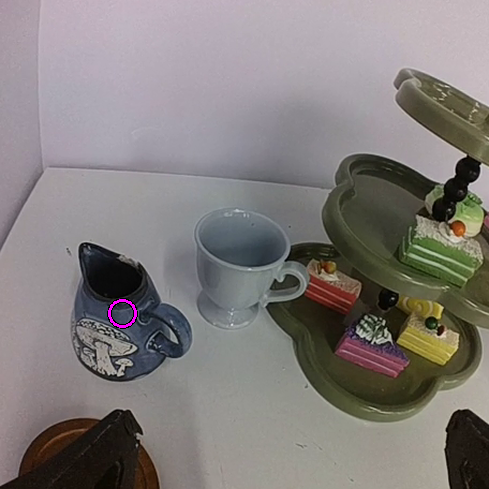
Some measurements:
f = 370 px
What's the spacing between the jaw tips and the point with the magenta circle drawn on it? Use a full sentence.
Measured from the fingertips, the point with the magenta circle drawn on it is 20.1cm away.
